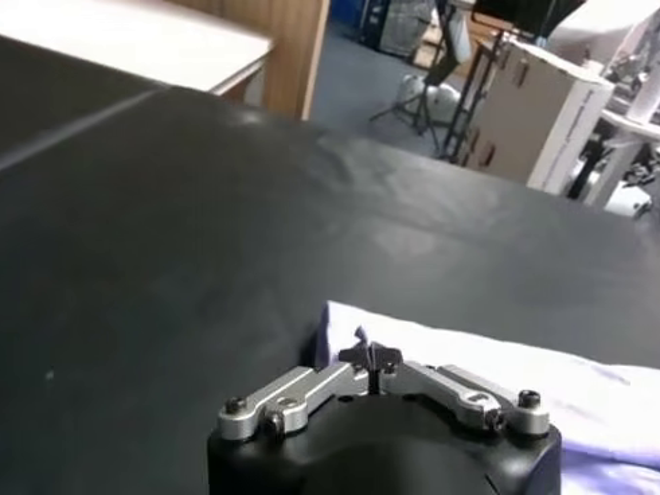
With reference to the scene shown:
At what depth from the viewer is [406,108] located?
3.728 m

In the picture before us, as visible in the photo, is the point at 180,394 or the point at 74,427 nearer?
the point at 74,427

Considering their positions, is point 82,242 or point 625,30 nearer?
point 82,242

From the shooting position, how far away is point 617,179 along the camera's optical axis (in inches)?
55.87

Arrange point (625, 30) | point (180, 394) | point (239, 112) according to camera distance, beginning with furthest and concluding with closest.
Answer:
1. point (625, 30)
2. point (239, 112)
3. point (180, 394)

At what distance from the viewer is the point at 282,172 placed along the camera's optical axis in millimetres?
457

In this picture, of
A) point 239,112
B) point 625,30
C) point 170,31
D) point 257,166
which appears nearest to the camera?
point 257,166

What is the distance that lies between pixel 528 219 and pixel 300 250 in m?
0.300

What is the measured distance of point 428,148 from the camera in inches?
122.49

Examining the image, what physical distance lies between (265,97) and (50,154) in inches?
32.75

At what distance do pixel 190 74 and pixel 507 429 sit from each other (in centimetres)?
68.2

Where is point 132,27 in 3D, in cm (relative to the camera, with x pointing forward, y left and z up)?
(81.8, 36.0, 40.1)

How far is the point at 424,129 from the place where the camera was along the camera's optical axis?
3420mm

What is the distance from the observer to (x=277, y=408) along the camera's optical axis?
15.5 cm

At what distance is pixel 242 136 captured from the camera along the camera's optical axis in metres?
0.508

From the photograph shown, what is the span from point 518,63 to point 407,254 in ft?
4.682

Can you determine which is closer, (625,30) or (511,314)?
(511,314)

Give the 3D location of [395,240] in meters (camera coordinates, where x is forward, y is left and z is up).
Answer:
(0.401, -0.060, 0.007)

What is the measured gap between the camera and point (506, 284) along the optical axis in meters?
0.384

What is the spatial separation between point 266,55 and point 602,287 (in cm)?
87.0

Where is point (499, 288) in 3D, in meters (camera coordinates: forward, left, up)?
(0.376, -0.147, -0.035)

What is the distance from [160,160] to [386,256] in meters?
0.228

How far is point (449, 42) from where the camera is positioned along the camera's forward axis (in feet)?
10.997
